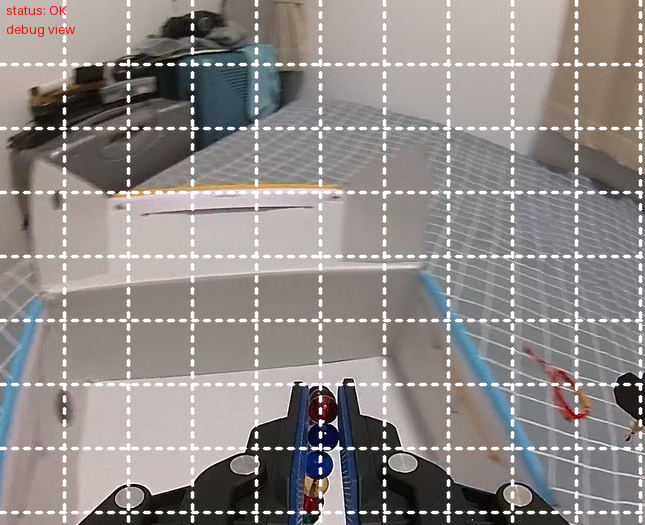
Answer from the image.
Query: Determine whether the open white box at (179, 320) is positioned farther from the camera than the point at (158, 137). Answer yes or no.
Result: no
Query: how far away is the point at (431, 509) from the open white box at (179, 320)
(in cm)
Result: 27.6
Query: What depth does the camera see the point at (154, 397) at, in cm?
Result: 31.0
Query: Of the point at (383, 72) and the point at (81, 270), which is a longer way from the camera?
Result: point at (383, 72)
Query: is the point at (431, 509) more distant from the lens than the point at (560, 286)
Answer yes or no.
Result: no
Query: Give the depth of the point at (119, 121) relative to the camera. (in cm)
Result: 71.1
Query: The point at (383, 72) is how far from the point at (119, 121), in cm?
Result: 85.0
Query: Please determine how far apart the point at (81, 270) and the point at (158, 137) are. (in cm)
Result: 57.9
